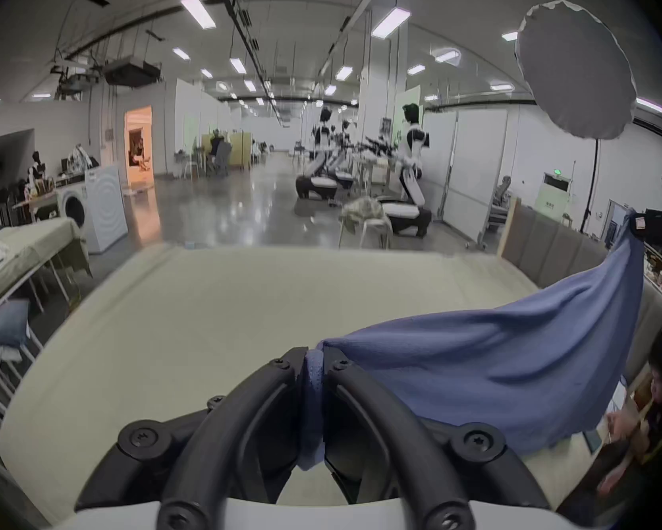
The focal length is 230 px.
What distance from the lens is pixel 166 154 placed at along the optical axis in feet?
16.334

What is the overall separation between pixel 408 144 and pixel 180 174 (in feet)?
21.113

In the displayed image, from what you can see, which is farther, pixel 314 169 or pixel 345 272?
pixel 314 169

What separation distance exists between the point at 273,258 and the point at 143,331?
0.563 metres

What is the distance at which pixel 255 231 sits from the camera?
2478 mm

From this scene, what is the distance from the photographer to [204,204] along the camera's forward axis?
10.842ft

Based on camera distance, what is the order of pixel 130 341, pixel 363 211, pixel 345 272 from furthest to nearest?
pixel 363 211 → pixel 345 272 → pixel 130 341

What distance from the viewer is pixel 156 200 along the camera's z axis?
134.01 inches

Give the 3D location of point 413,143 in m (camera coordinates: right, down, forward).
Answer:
(0.912, -1.296, 2.114)

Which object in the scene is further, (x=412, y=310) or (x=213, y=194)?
(x=213, y=194)

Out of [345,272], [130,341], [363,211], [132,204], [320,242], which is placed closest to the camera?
[130,341]

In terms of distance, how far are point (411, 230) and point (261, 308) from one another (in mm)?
2375

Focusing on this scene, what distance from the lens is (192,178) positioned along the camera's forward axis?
535.1cm

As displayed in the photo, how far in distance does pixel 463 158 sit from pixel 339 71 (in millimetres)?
5521

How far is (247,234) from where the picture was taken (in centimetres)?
236.0

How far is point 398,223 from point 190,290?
2328mm

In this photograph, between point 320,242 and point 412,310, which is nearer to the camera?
point 412,310

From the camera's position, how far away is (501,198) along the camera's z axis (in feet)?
14.142

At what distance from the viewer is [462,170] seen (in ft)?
9.036

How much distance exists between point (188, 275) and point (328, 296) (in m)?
0.509

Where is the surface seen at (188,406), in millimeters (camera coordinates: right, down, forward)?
(-272, 284, 326)

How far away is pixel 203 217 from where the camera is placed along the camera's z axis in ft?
9.045

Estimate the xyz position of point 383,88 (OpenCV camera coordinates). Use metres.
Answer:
(1.489, -4.616, 4.649)
